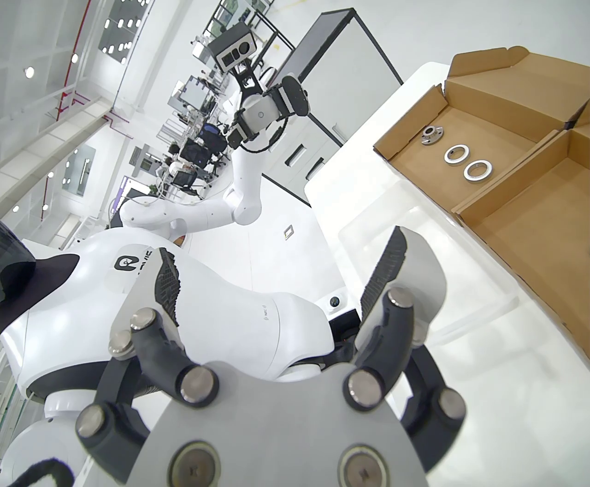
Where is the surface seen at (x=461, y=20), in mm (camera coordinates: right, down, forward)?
(1338, -1573, 1418)

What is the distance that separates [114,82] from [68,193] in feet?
9.12

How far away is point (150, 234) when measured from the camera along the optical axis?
458 mm

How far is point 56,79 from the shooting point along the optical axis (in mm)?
4013

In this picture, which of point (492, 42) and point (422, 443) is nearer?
point (422, 443)

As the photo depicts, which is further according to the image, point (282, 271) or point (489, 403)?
point (282, 271)

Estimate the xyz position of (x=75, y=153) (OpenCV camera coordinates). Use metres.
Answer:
(-4.659, -1.812, 4.826)

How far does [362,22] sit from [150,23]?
202.62 inches

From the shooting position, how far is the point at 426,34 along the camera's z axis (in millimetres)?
1655

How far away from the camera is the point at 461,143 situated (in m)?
0.49

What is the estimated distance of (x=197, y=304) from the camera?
0.42 meters

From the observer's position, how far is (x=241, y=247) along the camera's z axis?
2992 millimetres

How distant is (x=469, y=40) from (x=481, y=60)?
1.44 m

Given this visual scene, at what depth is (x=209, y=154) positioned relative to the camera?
3.12m

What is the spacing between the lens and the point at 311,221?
201.9cm

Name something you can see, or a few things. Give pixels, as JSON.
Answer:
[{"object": "clear plastic tray", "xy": [460, 322]}]

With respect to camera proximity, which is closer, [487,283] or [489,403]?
[489,403]

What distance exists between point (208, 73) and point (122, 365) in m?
5.34
